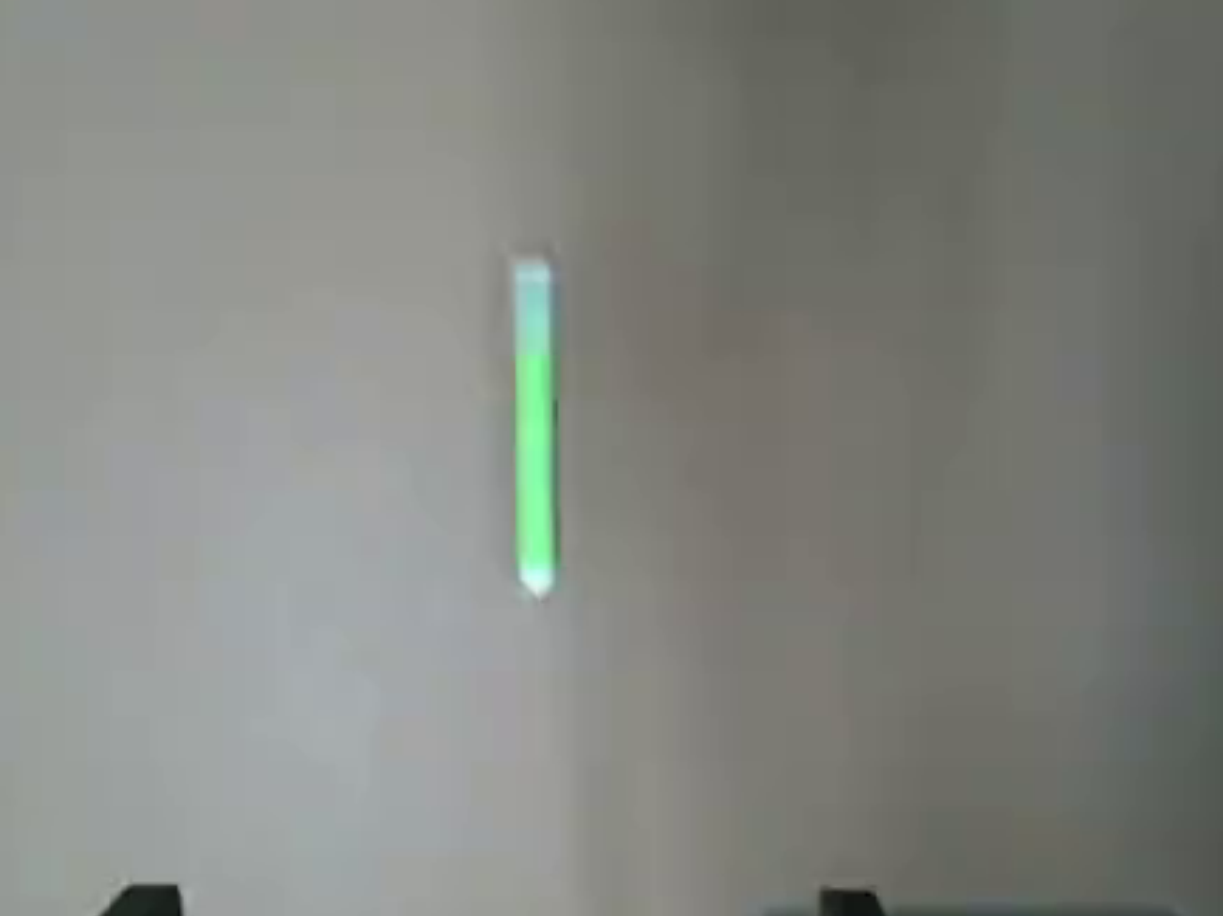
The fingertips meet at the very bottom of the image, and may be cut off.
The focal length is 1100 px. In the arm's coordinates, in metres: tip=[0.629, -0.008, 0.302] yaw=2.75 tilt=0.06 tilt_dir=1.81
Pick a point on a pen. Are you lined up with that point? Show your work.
Pen: at (534, 426)
Where the gripper would land: (530, 543)
Gap right in the picture: about 0.002 m
Gap up in the picture: about 0.048 m
Picture right, in the arm's axes = (cos(yaw), sin(yaw)) = (cos(2.75), sin(2.75)) = (-0.924, 0.382)
Picture up, in the arm's axes = (-sin(yaw), cos(yaw)) = (-0.382, -0.924)
Move = gap right * picture right + gap up * picture up = 0.002 * (-0.924, 0.382) + 0.048 * (-0.382, -0.924) = (-0.020, -0.044) m
New position = tip + move = (0.629, -0.008) + (-0.020, -0.044) = (0.609, -0.052) m
Length of the move = sqrt((-0.020)^2 + (-0.044)^2) = 0.048 m
Lined up (within 0.02 m)? 0.048 >= 0.02, so no
